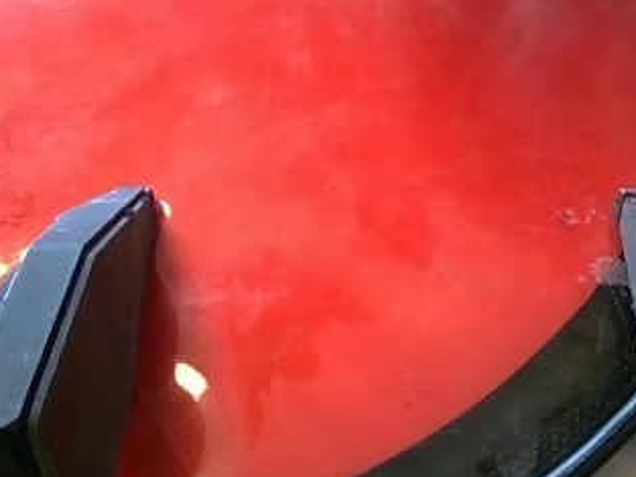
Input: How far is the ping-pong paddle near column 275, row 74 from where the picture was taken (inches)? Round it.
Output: approximately 5 inches
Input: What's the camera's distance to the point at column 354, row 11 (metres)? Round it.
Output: approximately 0.14 metres
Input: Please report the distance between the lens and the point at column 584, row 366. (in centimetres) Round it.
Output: approximately 12 centimetres
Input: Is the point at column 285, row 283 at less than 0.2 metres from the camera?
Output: yes
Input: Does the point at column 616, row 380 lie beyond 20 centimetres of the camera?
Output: no
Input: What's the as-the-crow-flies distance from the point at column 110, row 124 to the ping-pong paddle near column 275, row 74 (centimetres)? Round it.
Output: approximately 3 centimetres
